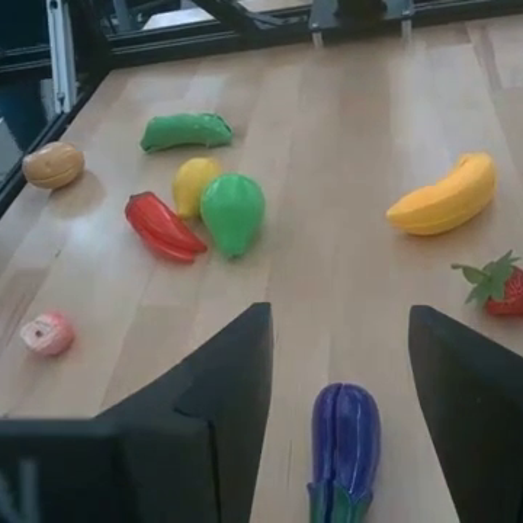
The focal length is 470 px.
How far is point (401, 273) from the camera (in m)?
0.322
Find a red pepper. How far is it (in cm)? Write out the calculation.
Pixel: (163, 227)
Opposite edges: (146, 246), (176, 215)
Size in the image = √((176 - 146)² + (246 - 215)²) = 43 px
Physical size ≈ 3.4 cm
Depth = focal length · physical size / size in the image = 470 · 3.4 / 43 = 37.2 cm
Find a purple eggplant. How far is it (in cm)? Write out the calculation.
Pixel: (343, 435)
Opposite edges: (312, 451), (377, 456)
Size in the image = √((377 - 312)² + (456 - 451)²) = 65 px
Physical size ≈ 3.1 cm
Depth = focal length · physical size / size in the image = 470 · 3.1 / 65 = 22.4 cm
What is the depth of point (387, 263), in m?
0.330
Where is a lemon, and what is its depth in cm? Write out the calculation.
Pixel: (193, 185)
Opposite edges: (179, 213), (205, 157)
Size in the image = √((205 - 179)² + (213 - 157)²) = 62 px
Physical size ≈ 5.1 cm
Depth = focal length · physical size / size in the image = 470 · 5.1 / 62 = 38.7 cm
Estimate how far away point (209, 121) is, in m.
0.463
